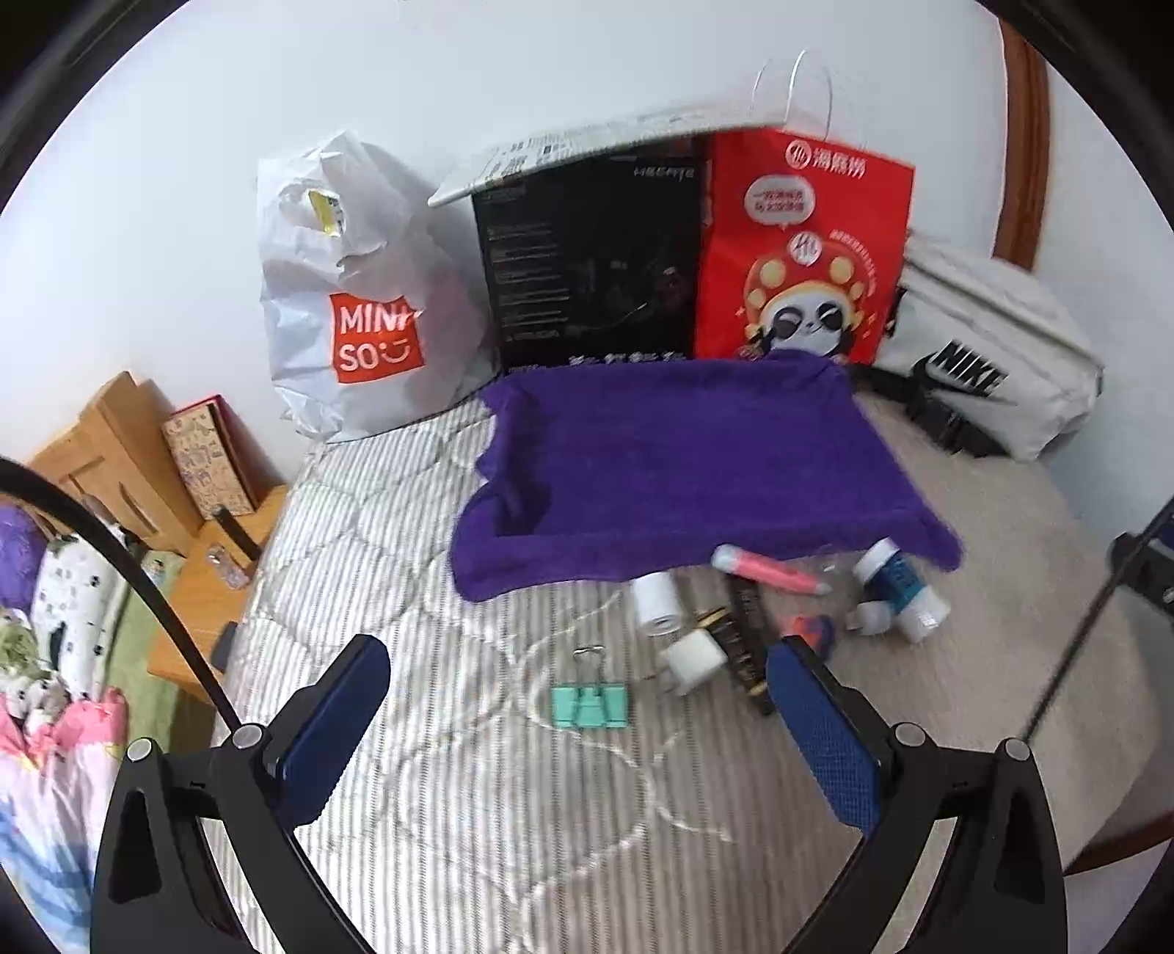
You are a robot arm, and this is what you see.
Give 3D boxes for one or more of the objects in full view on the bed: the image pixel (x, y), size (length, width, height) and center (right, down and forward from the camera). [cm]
white cube charger: [695, 657], [3.2, 2.7, 2.5], [6.2, 11.0, 24.4] cm
white blue bottle: [886, 573], [7.6, 3.3, 3.4], [22.0, 7.9, 25.4] cm
pink tube: [728, 558], [8.8, 1.5, 2.6], [12.6, 6.5, 28.2] cm

